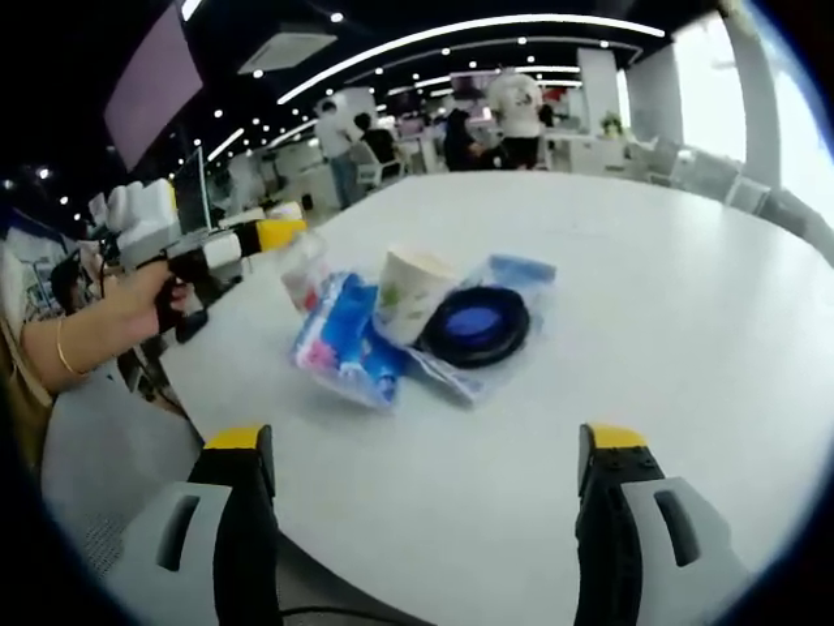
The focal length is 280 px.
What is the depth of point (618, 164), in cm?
204.8
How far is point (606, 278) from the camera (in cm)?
32.5
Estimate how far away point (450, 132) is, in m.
2.20
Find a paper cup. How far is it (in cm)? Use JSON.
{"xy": [415, 281], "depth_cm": 23.8}
